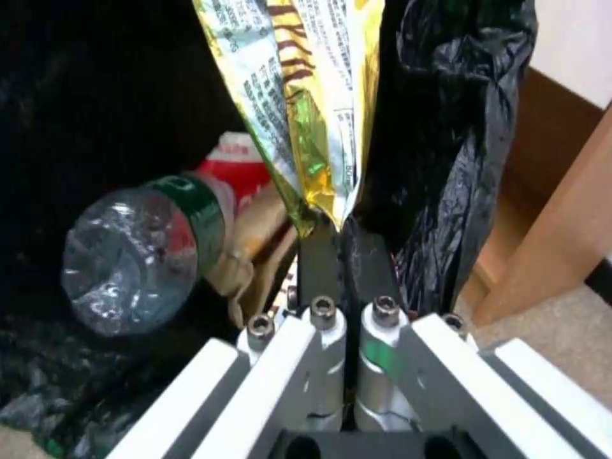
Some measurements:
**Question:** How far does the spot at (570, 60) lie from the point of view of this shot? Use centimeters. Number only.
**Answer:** 34.4

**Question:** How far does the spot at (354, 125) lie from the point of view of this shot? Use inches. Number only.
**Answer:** 4.4

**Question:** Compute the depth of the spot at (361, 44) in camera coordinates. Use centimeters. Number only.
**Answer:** 11.1

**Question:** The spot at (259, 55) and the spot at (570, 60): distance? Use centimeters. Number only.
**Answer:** 39.8

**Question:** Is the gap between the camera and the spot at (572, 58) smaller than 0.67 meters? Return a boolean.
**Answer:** True

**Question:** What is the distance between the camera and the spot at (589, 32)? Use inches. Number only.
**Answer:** 12.9

